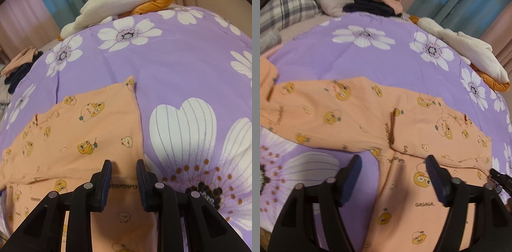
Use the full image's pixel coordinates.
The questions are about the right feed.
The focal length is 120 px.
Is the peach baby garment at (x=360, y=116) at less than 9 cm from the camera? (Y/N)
N

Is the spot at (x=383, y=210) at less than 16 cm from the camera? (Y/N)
Y

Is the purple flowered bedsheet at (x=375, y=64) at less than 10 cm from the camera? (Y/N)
N

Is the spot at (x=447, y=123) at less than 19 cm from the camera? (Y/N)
N

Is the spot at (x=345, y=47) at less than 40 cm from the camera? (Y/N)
Y

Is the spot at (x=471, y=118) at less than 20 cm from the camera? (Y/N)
N

